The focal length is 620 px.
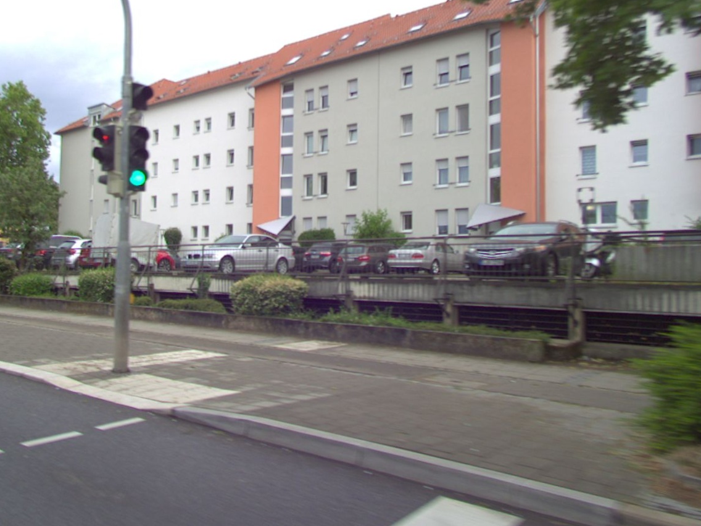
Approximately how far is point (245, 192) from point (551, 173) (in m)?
20.6

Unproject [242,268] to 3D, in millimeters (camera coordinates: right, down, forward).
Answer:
(-2962, 132, 16687)

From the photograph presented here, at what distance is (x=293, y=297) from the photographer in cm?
1472

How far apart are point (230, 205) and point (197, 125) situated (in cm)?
748

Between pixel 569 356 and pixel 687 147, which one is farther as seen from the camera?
pixel 687 147

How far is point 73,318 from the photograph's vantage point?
18021 millimetres

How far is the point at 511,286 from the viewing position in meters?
12.7

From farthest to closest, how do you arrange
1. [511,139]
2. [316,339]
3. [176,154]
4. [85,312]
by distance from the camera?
[176,154]
[511,139]
[85,312]
[316,339]

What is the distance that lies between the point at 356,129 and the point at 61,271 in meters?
19.7

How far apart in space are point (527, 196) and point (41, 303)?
22.0 meters

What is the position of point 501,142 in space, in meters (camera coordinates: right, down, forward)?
(7.36, -5.81, 31.65)

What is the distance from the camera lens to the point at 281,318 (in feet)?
47.0

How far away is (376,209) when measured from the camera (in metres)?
35.9

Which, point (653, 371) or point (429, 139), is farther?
point (429, 139)

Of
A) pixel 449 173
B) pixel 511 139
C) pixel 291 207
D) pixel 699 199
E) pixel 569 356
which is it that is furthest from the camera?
pixel 291 207

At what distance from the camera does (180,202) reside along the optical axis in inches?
1841

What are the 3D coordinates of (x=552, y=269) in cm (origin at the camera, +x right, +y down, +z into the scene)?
(386, 11, 1260)

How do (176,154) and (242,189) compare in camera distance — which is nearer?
(242,189)

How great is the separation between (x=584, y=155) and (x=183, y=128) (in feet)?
95.7

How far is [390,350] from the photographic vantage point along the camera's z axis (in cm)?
1216

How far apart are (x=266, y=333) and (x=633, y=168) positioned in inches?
869

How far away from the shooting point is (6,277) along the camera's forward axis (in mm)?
23286

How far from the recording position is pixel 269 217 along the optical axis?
39.7m
